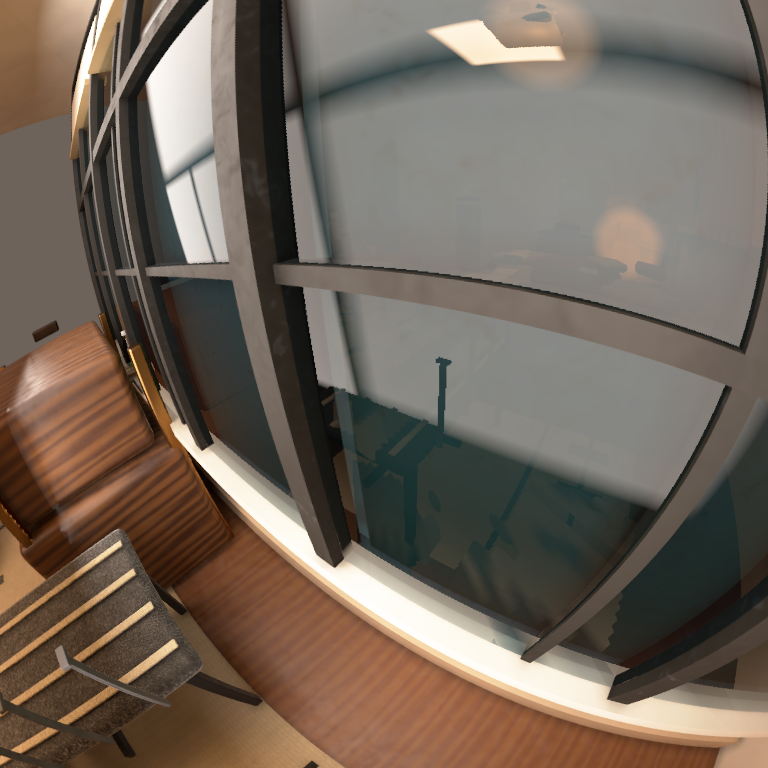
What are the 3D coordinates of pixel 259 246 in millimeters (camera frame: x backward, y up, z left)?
(-281, 130, 117)

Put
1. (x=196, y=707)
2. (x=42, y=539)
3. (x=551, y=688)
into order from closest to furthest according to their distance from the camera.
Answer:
(x=551, y=688) → (x=42, y=539) → (x=196, y=707)

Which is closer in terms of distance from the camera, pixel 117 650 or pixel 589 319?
pixel 589 319

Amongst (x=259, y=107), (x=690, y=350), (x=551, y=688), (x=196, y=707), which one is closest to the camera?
(x=690, y=350)

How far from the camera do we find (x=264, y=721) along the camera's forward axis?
2.087 feet

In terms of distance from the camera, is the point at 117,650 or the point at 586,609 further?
the point at 117,650

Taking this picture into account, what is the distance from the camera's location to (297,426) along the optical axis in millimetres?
392

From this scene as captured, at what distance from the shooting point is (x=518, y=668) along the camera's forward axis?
0.360 meters

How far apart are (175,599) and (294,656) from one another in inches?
20.78

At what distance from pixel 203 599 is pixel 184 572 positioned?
152mm

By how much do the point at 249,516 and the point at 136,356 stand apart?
842mm

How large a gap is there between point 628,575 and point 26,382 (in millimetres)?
1572

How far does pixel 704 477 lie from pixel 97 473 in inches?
54.35

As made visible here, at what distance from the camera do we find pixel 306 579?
1.167 meters

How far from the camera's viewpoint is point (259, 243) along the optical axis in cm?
28.0

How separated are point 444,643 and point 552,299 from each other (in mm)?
533

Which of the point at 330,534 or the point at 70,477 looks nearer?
the point at 330,534

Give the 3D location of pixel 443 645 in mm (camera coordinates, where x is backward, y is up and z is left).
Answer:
(-417, -423, -96)

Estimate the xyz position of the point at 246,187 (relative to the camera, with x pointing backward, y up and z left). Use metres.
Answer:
(-0.247, 0.177, 0.124)

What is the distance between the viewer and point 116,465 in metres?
0.874

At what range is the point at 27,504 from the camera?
22.77 inches

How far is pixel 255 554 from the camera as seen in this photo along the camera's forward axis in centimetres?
126.2

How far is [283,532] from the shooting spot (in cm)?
63.3
